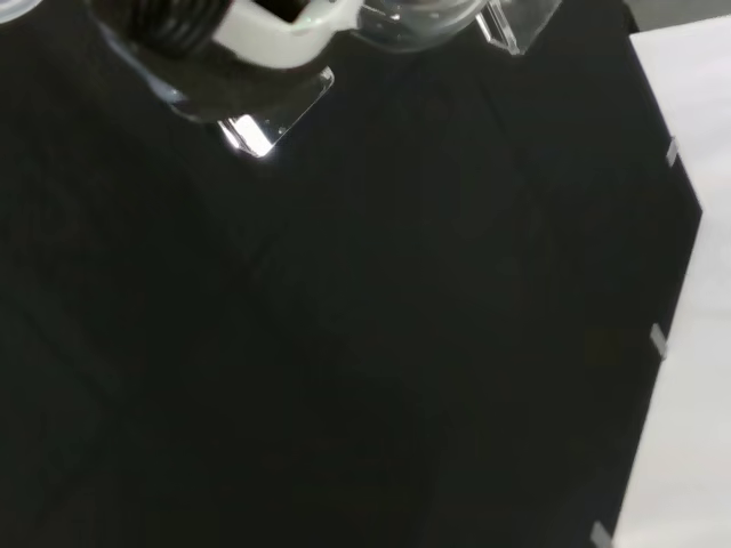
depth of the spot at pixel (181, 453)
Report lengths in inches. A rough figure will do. About 15 inches.
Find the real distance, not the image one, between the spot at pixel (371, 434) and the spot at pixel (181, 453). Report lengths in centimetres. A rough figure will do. Looks like 15 centimetres.
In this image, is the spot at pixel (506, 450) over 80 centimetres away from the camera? Nope.
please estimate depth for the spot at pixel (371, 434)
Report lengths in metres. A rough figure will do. Roughly 0.48 metres from the viewpoint.
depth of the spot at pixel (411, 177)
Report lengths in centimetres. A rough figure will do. 54 centimetres or so.
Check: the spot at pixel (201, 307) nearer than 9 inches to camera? Nope.
